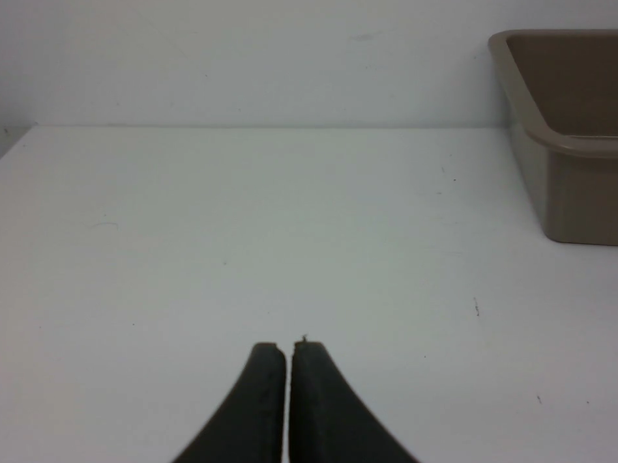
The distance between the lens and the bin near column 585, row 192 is 0.38 m.
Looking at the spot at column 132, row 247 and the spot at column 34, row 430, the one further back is the spot at column 132, row 247.
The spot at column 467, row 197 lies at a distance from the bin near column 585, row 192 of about 0.11 m.
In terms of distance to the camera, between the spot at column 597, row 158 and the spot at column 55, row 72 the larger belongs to the spot at column 55, row 72.
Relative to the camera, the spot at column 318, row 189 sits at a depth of 0.49 m.
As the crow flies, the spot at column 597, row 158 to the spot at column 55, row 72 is 0.47 m.
